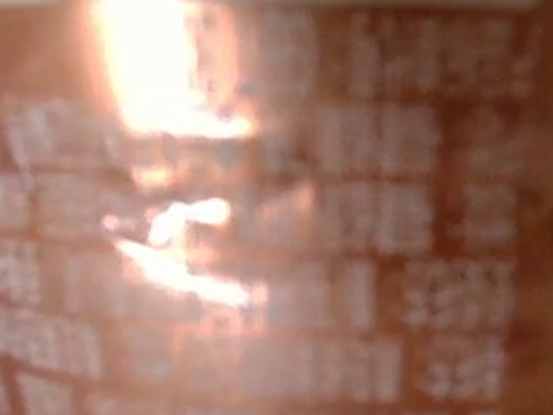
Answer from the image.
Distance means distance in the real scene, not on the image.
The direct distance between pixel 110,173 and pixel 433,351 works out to 0.018 meters.
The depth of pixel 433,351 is 0.039 meters.
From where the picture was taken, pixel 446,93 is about 0.038 meters away.
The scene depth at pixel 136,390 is 0.044 meters.
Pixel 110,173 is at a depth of 0.042 meters.
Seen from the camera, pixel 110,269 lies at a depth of 0.043 meters.
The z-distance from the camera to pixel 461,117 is 0.038 meters.
